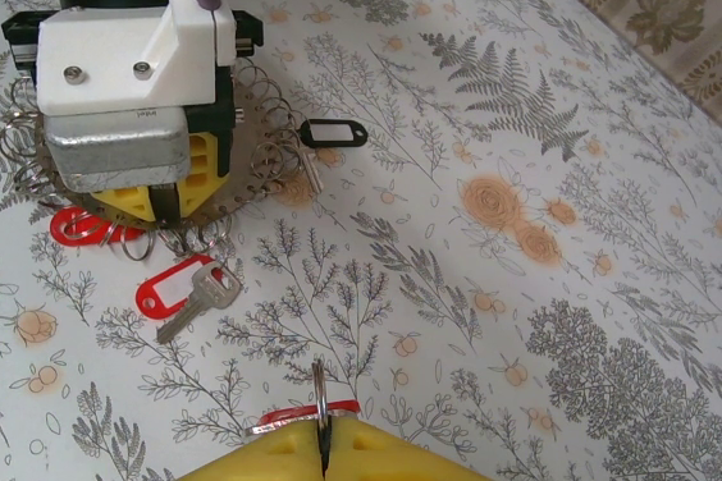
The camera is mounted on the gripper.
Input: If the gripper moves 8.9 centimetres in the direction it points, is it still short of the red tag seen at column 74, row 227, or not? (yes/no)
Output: yes
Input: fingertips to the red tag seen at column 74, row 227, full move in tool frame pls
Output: 13.2 centimetres to the left, 2.9 centimetres down, 18.5 centimetres forward
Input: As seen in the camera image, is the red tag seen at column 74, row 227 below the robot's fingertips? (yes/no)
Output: no
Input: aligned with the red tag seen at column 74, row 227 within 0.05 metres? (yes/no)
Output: no
